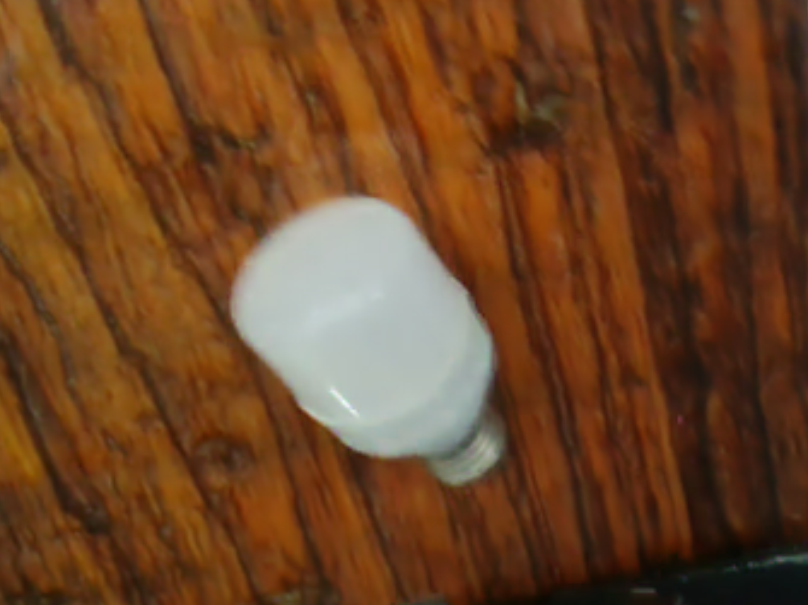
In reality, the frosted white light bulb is 5 cm wide.
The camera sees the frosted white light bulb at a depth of 25 cm.
